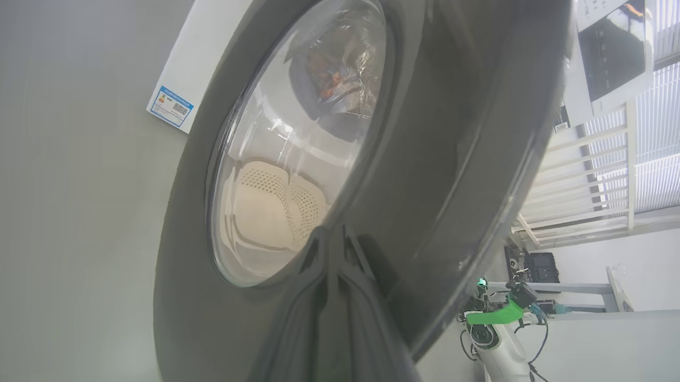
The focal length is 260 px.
Seen from the camera, the spot at column 56, row 164 lies at a depth of 48.6 centimeters.
The distance from the camera to the spot at column 151, row 167 exceeds that to the spot at column 63, row 293 by 15.8 centimeters.
Between the spot at column 53, row 195 and the spot at column 112, row 137, the nearer to the camera turns out to be the spot at column 53, row 195.
The estimated depth of the spot at column 143, row 183 from the camera is 58.4 centimeters.
From the viewpoint of this photo, the spot at column 155, row 159 is 59.7 centimeters away.
The real-world distance between the spot at column 143, row 183 and the spot at column 56, row 164 is approximately 15.2 centimeters.
Measured point to point, the spot at column 53, row 195 and the spot at column 112, row 137 are 16.1 centimeters apart.
